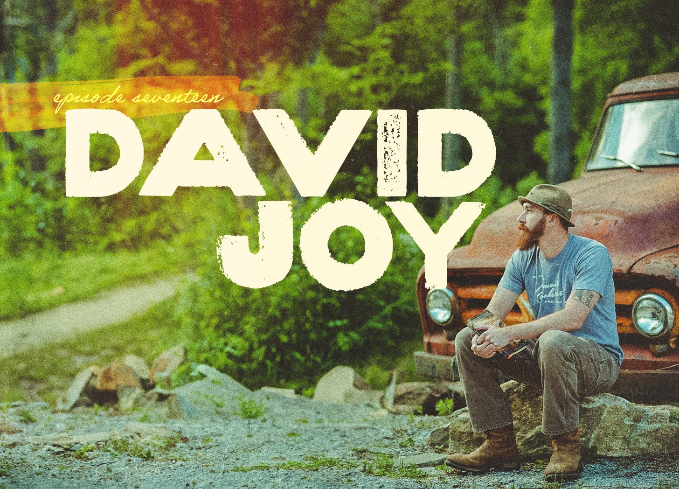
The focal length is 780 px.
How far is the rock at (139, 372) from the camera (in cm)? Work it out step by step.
Edges: (124, 357), (148, 388)
Real size ≈ 38.3 cm
Apparent size = √((148 − 124)² + (388 − 357)²) = 39 px
Distance = focal length × real size ÷ apparent size = 780 × 38.3 ÷ 39 = 766.0 cm
